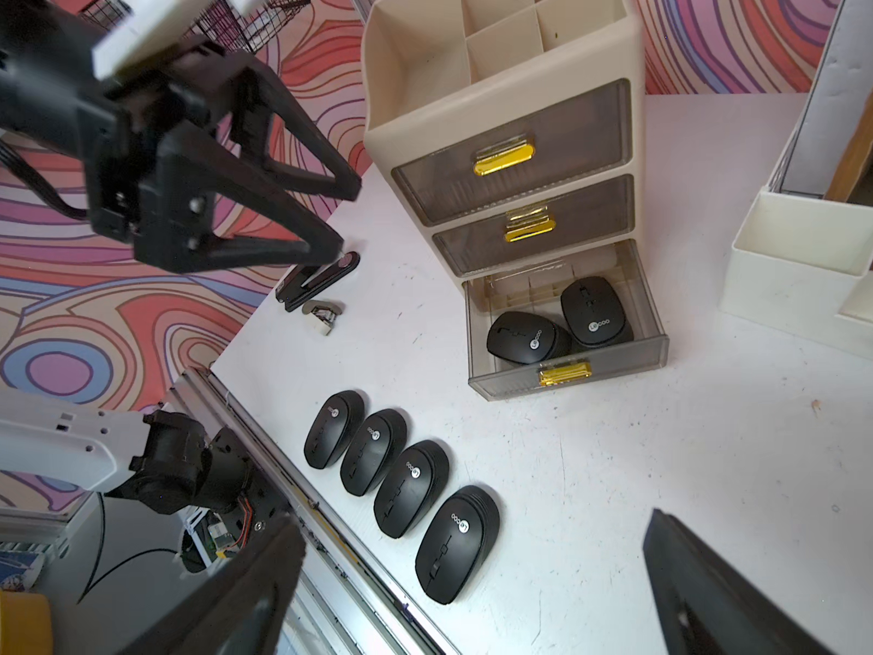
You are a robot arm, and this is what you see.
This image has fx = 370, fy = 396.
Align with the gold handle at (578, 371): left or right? right
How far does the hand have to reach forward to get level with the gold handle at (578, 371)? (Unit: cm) 24.5 centimeters
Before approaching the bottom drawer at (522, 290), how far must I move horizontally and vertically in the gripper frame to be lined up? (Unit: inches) right by 2.1 inches, then down by 3.4 inches
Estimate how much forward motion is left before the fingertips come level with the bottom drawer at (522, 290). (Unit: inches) 15.1 inches
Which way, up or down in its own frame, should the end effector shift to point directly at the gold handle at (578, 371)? down
